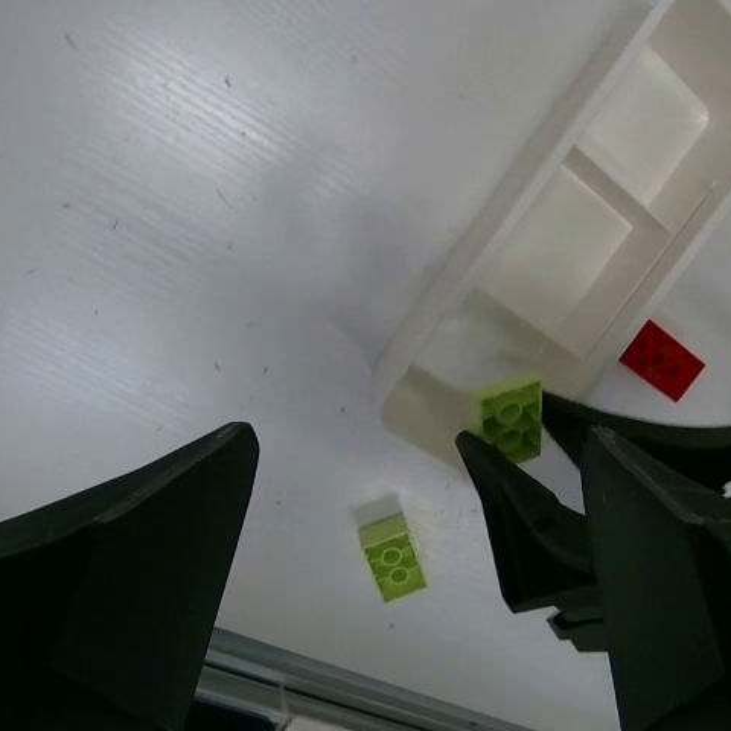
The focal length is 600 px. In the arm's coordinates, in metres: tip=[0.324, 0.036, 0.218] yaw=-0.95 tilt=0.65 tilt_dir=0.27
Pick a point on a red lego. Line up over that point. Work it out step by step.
Red lego: pixel (657, 358)
Going straight down, the gripper lands at: (334, 302)
Gap right in the image ≈ 0.199 m
Gap up in the image ≈ -0.039 m
Image right, in the arm's axes = (cos(yaw), sin(yaw)) = (cos(-0.95), sin(-0.95)) = (0.582, -0.813)
Image up, in the arm's axes = (-sin(yaw), cos(yaw)) = (0.813, 0.582)
Move = gap right * image right + gap up * image up = 0.199 * (0.582, -0.813) + (-0.039) * (0.813, 0.582) = (0.084, -0.184) m
Goal = tip + move = (0.324, 0.036) + (0.084, -0.184) = (0.408, -0.148) m
Length of the move = sqrt(0.084^2 + (-0.184)^2) = 0.202 m
Lined up to begin with (within 0.02 m)? 0.202 >= 0.02, so no
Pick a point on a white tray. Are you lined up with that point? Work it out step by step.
White tray: pixel (603, 209)
Going straight down, the gripper lands at: (334, 302)
Gap right in the image ≈ 0.160 m
Gap up in the image ≈ 0.052 m
Image right, in the arm's axes = (cos(yaw), sin(yaw)) = (cos(-0.95), sin(-0.95)) = (0.582, -0.813)
Image up, in the arm's axes = (-sin(yaw), cos(yaw)) = (0.813, 0.582)
Move = gap right * image right + gap up * image up = 0.160 * (0.582, -0.813) + 0.052 * (0.813, 0.582) = (0.135, -0.100) m
Goal = tip + move = (0.324, 0.036) + (0.135, -0.100) = (0.459, -0.064) m
Length of the move = sqrt(0.135^2 + (-0.100)^2) = 0.168 m
Lined up (within 0.02 m)? 0.168 >= 0.02, so no
